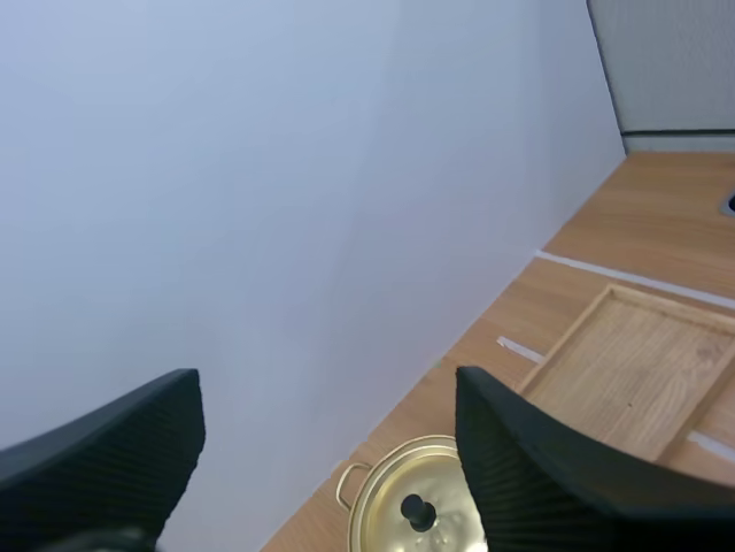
the point at <592, 477> distance to camera: 6.1 cm
dist the point at <442, 132> to the point at <573, 438>: 53.1 cm
distance between the point at <716, 442> and the point at <572, 482>: 47.1 cm
